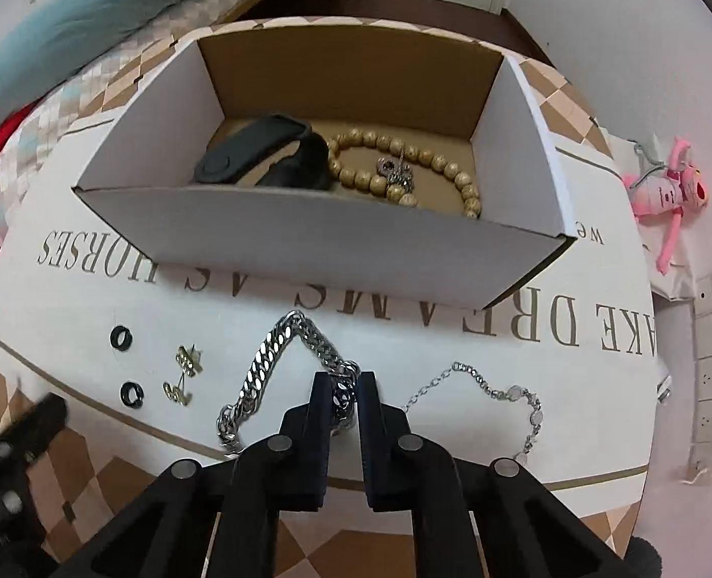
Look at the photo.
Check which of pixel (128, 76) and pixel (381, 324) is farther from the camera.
Pixel (128, 76).
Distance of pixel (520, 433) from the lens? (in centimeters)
~12.1 cm.
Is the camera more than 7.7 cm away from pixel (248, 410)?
Yes.
